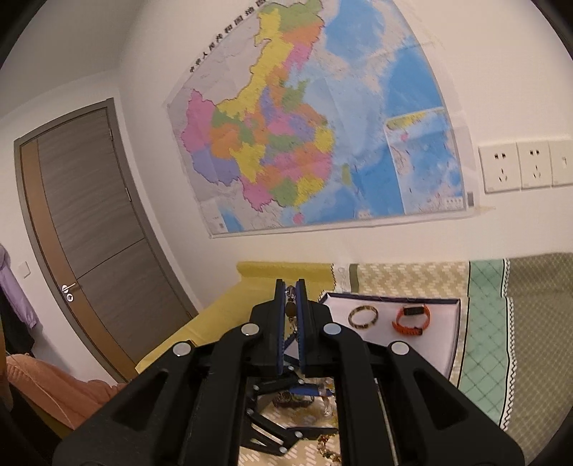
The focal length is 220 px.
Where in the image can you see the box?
(447, 345)

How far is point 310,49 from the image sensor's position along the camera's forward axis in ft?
1.154

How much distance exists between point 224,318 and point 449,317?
56.2cm

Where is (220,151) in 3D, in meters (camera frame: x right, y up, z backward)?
(-0.222, 0.256, -0.662)

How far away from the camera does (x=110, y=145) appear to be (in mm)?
1118

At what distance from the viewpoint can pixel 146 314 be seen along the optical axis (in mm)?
1297

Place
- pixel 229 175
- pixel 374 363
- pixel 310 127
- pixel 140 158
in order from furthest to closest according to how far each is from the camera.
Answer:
pixel 140 158
pixel 229 175
pixel 310 127
pixel 374 363

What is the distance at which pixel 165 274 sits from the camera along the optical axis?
1.445 m

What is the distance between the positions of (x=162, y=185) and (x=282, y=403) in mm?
1207

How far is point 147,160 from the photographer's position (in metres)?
1.111

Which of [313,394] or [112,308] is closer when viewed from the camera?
[313,394]

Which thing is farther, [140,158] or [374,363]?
[140,158]

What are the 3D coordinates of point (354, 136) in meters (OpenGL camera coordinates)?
(0.132, 0.190, -0.403)

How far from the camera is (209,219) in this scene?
35.17 inches

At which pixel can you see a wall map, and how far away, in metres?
[315,122], 0.435 metres

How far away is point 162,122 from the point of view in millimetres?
824

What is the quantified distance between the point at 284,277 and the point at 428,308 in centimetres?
44.4

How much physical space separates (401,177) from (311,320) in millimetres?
391

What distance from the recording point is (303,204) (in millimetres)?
560
